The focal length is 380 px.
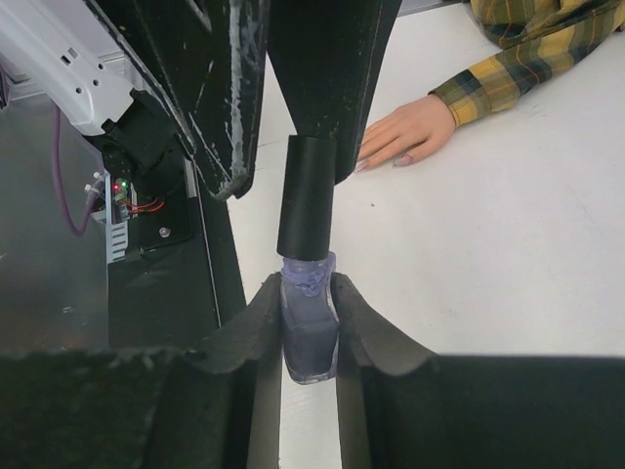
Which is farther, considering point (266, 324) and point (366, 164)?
point (366, 164)

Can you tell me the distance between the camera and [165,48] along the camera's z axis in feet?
0.29

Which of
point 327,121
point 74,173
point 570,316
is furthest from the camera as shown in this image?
point 74,173

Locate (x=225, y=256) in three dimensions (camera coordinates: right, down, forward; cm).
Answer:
(-11.3, 2.2, 48.7)

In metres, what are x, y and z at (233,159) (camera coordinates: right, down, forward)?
(-0.019, -0.019, 0.090)

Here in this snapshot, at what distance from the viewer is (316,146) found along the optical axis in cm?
10.6

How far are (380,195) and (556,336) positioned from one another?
0.854ft

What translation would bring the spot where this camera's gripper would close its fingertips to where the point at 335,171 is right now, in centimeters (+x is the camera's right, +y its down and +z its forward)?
(0.8, -3.9, -3.1)

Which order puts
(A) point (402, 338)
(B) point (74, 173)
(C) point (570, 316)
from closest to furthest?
1. (A) point (402, 338)
2. (C) point (570, 316)
3. (B) point (74, 173)

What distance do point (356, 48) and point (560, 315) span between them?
0.44 metres

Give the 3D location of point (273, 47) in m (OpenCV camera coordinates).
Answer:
(-0.013, -0.061, 0.120)

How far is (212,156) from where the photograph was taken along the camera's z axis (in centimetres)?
9.5

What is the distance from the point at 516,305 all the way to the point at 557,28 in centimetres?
42.5

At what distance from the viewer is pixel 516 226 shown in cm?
47.6

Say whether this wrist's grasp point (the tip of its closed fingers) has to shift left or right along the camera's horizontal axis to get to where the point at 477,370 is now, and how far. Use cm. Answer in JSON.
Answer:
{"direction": "right", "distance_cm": 1.6}

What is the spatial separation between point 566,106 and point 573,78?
60 millimetres

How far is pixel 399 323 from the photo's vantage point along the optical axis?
434 millimetres

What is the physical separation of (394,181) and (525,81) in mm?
239

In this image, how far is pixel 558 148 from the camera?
524 mm

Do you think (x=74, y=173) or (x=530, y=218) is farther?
(x=74, y=173)

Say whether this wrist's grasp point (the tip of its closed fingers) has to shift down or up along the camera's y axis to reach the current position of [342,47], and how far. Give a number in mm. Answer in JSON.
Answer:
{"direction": "up", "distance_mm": 72}

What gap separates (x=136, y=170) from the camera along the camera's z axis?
1.446 feet

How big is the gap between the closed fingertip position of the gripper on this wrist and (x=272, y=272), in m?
0.33

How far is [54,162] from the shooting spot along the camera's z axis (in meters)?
0.55

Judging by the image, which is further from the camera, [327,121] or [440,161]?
[440,161]

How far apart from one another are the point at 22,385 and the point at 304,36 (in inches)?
4.39

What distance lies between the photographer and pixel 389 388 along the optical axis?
2.10 inches
